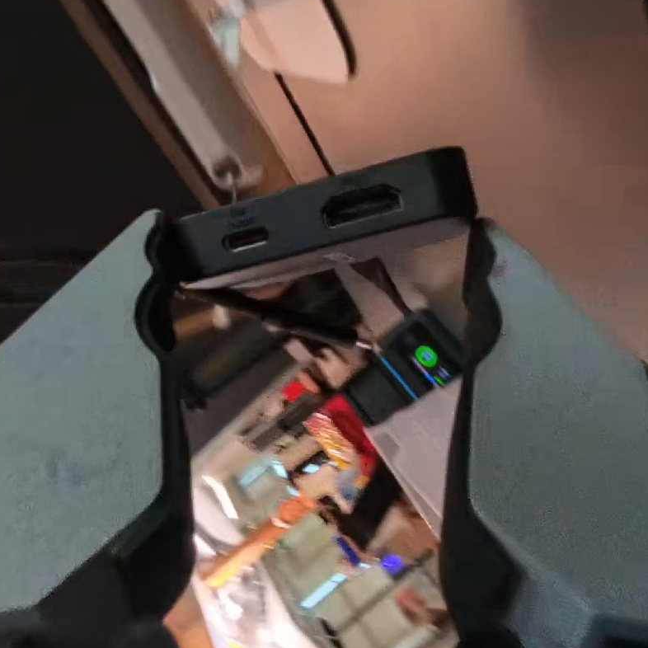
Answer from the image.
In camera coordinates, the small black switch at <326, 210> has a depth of 12.4 centimetres.
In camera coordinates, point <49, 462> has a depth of 7.8 centimetres.
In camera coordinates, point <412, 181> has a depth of 12.0 centimetres.
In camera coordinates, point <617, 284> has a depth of 26.0 centimetres.
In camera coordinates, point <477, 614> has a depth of 7.6 centimetres.
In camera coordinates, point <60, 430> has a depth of 8.2 centimetres.
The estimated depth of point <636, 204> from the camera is 21.7 centimetres.
